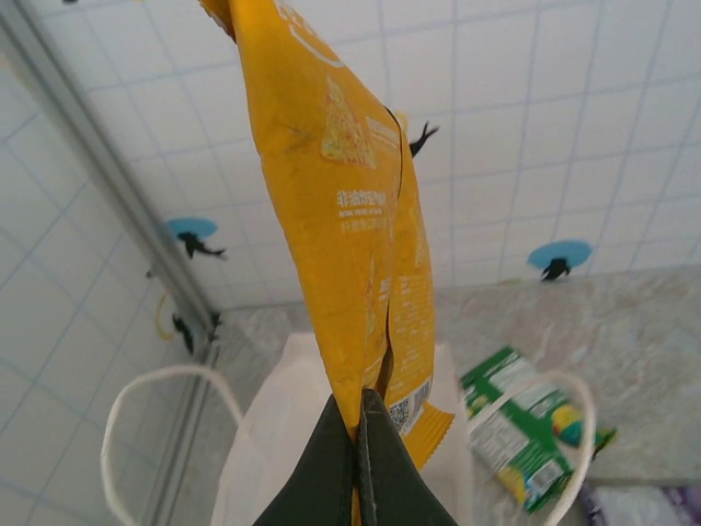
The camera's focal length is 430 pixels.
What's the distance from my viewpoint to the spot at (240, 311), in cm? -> Maybe 70.6 centimeters.
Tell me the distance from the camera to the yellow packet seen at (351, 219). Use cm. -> About 9.5 centimeters.
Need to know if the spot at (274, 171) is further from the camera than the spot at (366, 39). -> no
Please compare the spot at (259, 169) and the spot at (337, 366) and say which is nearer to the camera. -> It looks like the spot at (337, 366) is nearer.
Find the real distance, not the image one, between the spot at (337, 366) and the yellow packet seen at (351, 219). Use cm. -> I get 3.2 centimeters.
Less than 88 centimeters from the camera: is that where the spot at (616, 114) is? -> yes
